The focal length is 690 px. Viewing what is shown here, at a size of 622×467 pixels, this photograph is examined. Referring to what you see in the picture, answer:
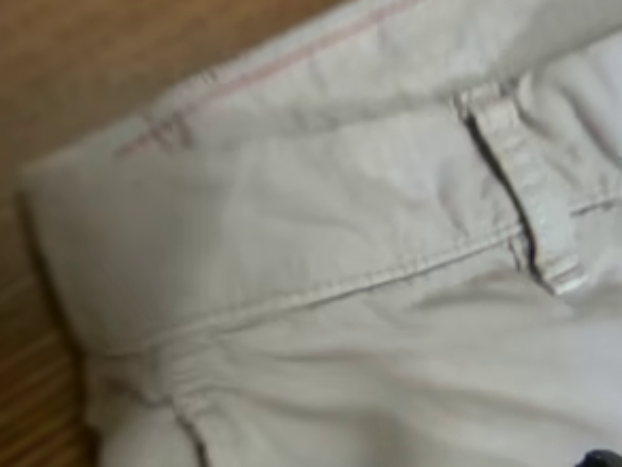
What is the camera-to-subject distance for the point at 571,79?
188 mm

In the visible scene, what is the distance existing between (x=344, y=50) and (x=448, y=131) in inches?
1.36

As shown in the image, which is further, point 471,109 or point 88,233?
point 471,109

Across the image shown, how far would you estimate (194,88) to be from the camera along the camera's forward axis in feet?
0.567

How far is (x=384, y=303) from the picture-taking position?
7.05 inches

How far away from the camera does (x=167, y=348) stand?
16.4cm

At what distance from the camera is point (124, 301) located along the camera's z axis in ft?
0.535

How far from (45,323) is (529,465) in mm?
125

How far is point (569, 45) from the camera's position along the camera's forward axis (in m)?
0.204

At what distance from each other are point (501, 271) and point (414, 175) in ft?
0.112

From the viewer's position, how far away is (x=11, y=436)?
0.152 meters

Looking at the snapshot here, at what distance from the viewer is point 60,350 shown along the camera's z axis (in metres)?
0.158

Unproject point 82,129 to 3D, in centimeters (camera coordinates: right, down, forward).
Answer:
(-5.7, -2.6, 16.6)

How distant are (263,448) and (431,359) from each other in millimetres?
48

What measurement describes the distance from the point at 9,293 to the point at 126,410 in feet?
0.128

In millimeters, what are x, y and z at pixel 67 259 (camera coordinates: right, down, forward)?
(-58, 6, 161)

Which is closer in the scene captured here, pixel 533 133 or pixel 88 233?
pixel 88 233

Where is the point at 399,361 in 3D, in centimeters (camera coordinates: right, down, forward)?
(2.2, 3.2, 17.8)

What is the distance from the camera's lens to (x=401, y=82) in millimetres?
187

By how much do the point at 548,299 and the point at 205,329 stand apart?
3.55 inches
